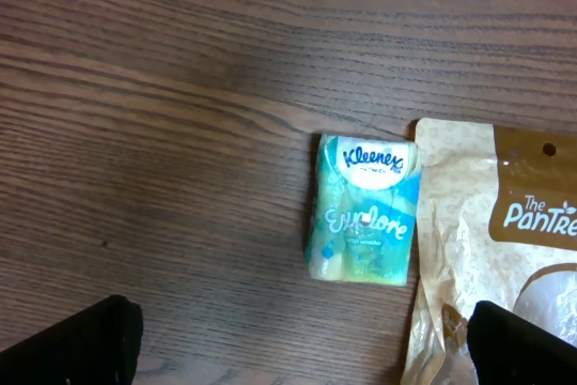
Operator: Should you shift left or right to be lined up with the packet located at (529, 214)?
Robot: Right, that's it.
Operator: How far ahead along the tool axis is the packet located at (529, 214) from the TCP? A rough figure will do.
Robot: Looks like 0.09m.
